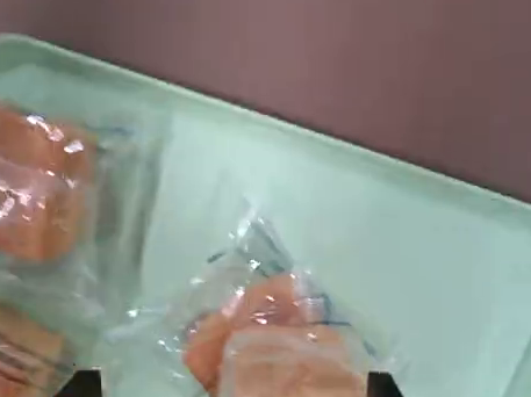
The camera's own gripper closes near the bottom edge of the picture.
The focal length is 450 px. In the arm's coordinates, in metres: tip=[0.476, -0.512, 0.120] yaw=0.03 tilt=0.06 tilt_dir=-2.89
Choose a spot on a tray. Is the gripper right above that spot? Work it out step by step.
Tray: pixel (480, 278)
Going straight down, the gripper lands at: (256, 308)
Error right in the picture ≈ 0.127 m
Error up in the picture ≈ 0.008 m
Picture right, in the arm's axes = (cos(yaw), sin(yaw)) = (cos(0.03), sin(0.03)) = (1.000, 0.030)
Picture up, in the arm's axes = (-sin(yaw), cos(yaw)) = (-0.030, 1.000)
Move = error right × picture right + error up × picture up = 0.127 × (1.000, 0.030) + 0.008 × (-0.030, 1.000) = (0.127, 0.012) m
New position = tip + move = (0.476, -0.512) + (0.127, 0.012) = (0.603, -0.500) m
Length of the move = √(0.127² + 0.012²) = 0.128 m
Lined up (within 0.02 m)? 0.128 ≥ 0.02, so no
